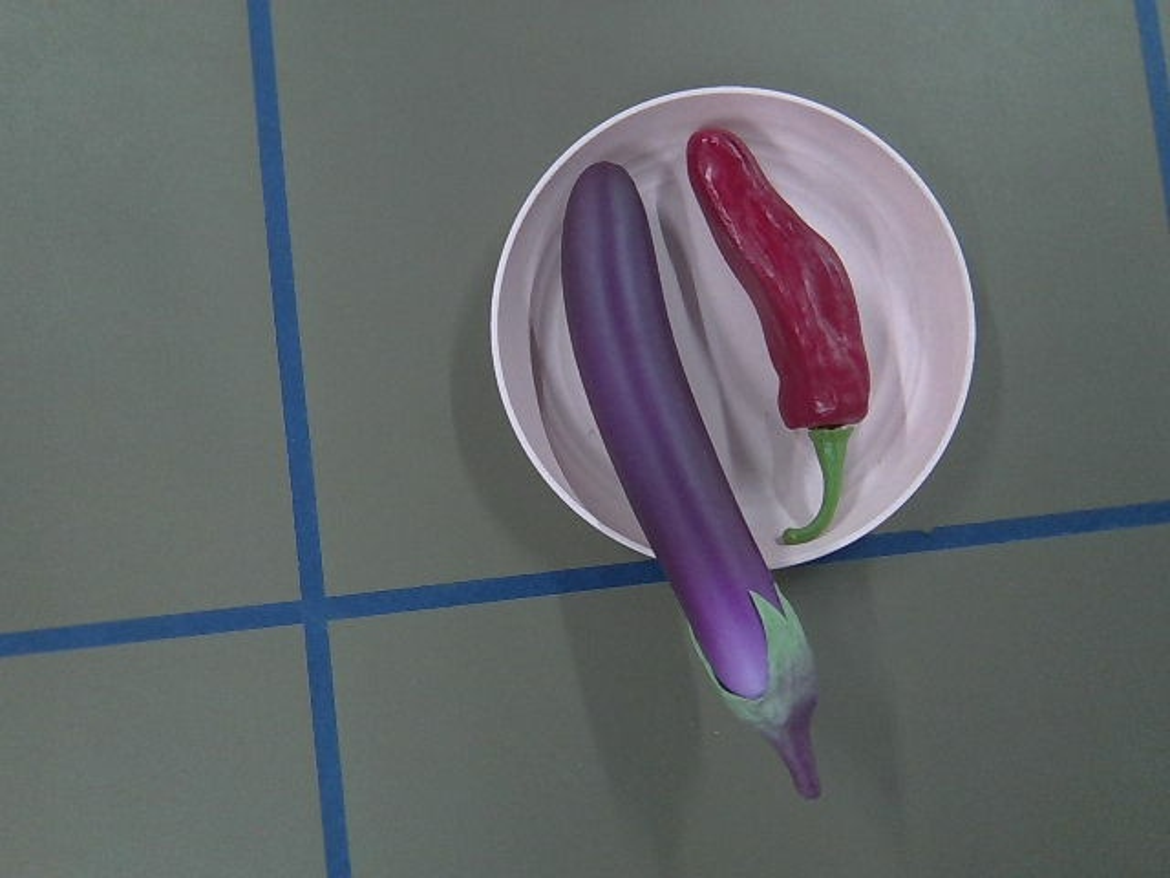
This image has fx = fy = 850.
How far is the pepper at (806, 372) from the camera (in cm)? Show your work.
Physical size ≈ 14.9 cm
Edges: (749, 149), (838, 494)
Size in the image = sqrt((838 - 749)^2 + (494 - 149)^2) = 356 px
Distance from the camera = focal length * physical size / size in the image = 850 * 14.9 / 356 = 35.6 cm
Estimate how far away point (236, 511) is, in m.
0.37
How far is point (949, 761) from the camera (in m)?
0.37
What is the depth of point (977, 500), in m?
0.38
